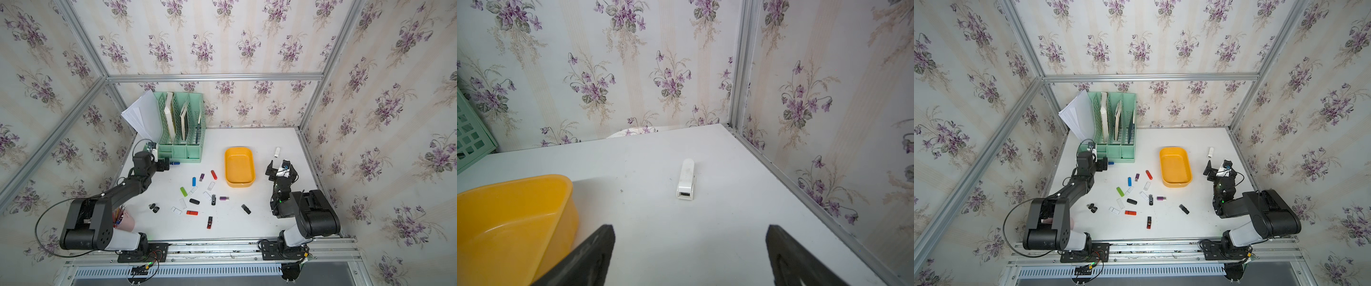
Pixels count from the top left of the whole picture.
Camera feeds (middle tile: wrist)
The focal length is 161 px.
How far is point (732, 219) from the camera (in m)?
0.245
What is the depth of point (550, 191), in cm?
23.7
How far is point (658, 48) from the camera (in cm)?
45.1
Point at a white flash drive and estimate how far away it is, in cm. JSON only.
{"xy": [686, 180], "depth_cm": 27.0}
